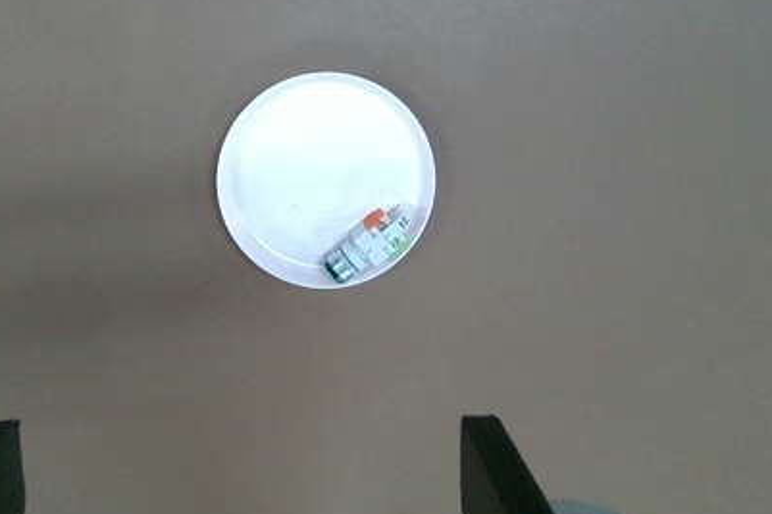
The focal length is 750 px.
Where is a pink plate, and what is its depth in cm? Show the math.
Pixel: (324, 178)
Edges: (216, 181), (436, 181)
Apparent span = 436 - 216 = 220 px
Actual span ≈ 18.5 cm
Depth = focal length · actual span / apparent span = 750 · 18.5 / 220 = 63.1 cm
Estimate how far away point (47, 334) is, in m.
0.66
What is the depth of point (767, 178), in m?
0.64
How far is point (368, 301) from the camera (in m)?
0.66
